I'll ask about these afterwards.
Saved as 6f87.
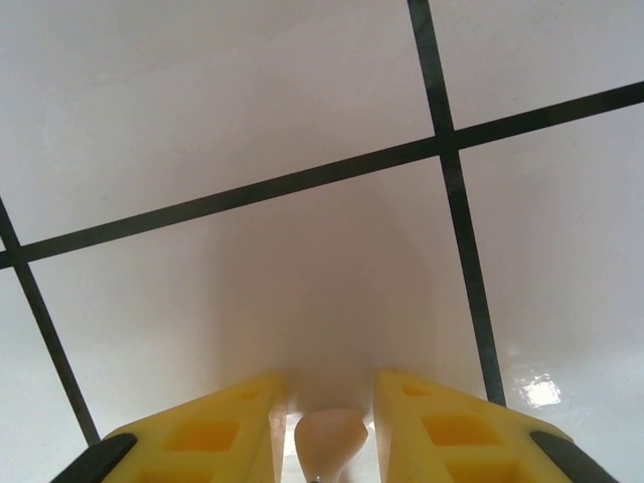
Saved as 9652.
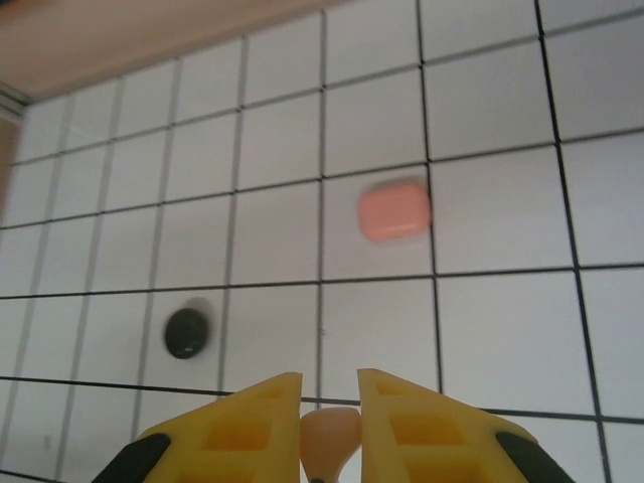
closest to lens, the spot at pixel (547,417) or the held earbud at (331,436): the held earbud at (331,436)
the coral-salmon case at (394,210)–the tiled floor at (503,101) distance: 13.2 centimetres
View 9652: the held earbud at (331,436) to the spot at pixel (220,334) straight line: 30.9 centimetres
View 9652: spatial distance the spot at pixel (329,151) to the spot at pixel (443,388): 23.4 centimetres
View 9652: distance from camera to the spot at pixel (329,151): 38.6 centimetres
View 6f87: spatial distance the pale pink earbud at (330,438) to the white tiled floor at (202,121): 7.6 centimetres
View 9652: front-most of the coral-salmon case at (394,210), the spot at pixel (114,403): the coral-salmon case at (394,210)
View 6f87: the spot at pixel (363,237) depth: 8.6 centimetres
